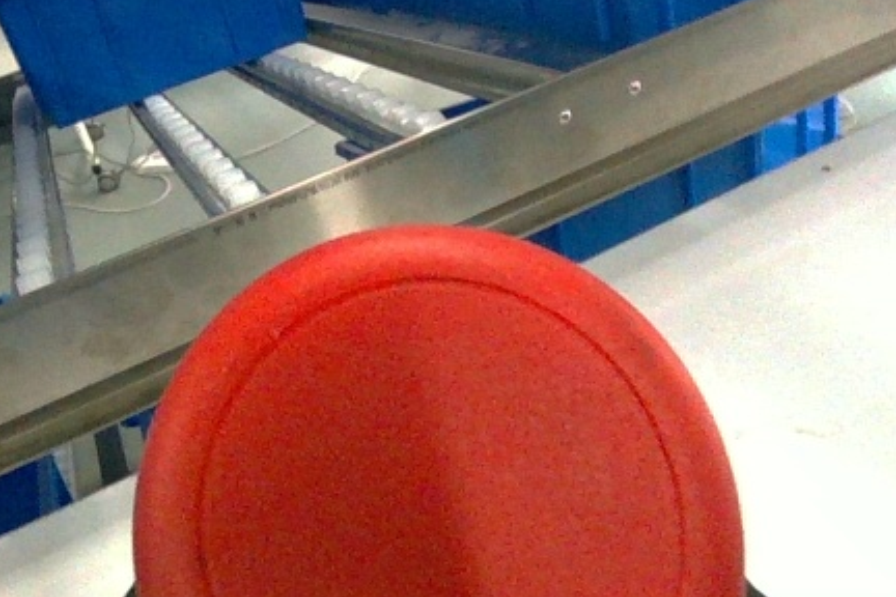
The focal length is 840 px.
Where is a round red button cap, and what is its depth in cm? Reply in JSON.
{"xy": [438, 473], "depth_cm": 6.9}
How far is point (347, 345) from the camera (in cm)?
6.9
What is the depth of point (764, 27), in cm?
58.9
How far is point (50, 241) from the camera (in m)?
0.647
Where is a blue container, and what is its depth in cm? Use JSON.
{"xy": [115, 23], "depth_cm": 91.1}
